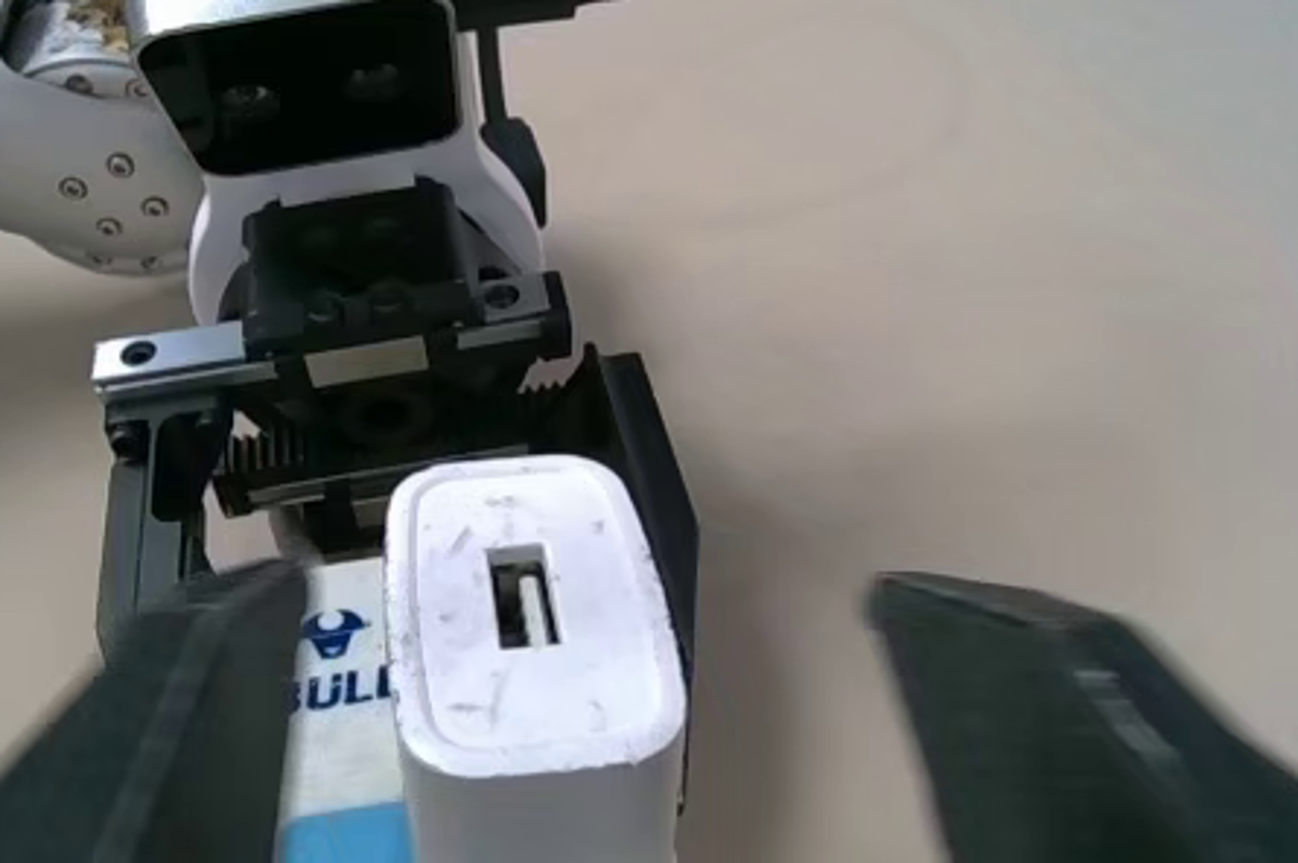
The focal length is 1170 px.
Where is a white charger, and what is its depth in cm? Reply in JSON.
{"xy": [535, 666], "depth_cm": 10.3}
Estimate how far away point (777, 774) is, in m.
0.180
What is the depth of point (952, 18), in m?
0.407
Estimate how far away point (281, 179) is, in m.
0.170
